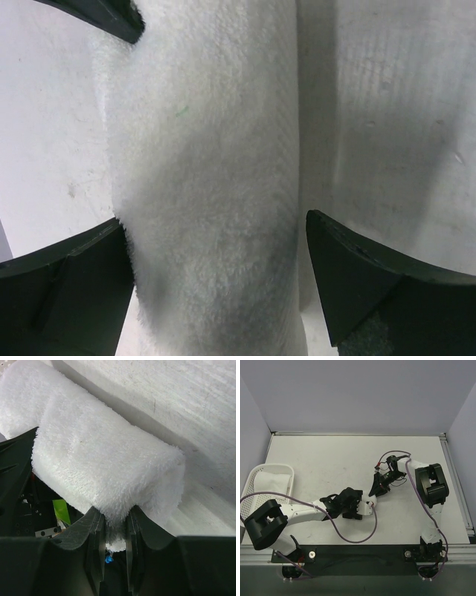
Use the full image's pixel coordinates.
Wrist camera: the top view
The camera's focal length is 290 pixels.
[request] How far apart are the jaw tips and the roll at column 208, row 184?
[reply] approximately 3.7 cm
